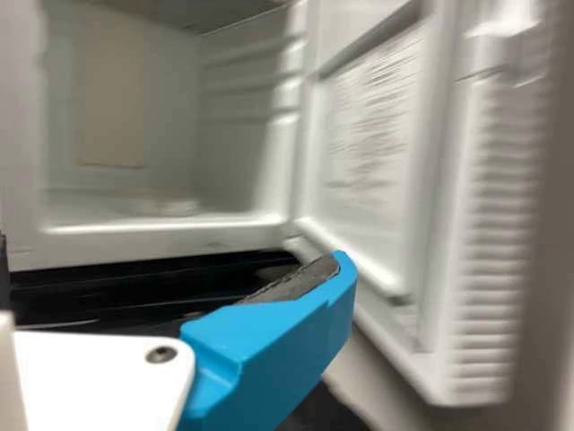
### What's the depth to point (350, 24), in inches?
~11.9 inches

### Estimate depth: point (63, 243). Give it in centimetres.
~34.0 centimetres

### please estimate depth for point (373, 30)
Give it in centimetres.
~26.5 centimetres

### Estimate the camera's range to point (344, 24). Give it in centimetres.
~31.4 centimetres

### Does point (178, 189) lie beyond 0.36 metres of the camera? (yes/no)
Yes

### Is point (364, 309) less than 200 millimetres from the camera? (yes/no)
No

